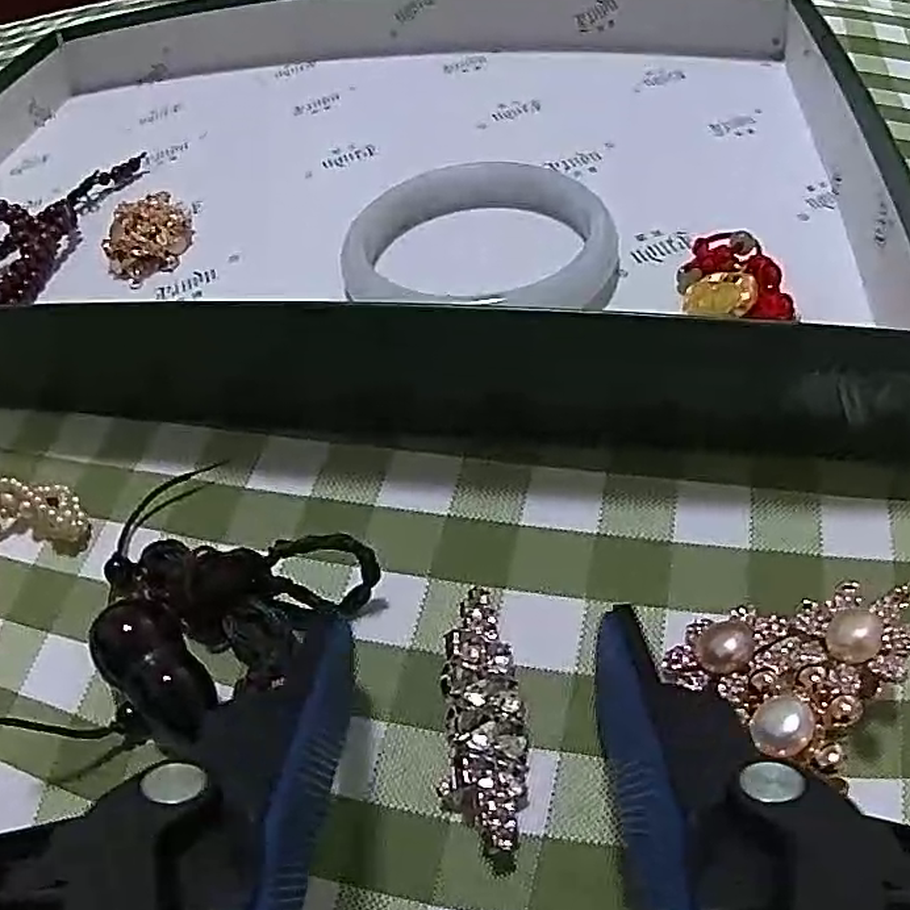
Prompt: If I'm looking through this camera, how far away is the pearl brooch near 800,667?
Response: approximately 11.2 centimeters

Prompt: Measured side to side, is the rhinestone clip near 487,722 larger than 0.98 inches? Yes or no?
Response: no

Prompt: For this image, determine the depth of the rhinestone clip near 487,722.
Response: approximately 12.0 centimeters

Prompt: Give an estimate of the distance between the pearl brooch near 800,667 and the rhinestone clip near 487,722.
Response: approximately 4.9 centimeters

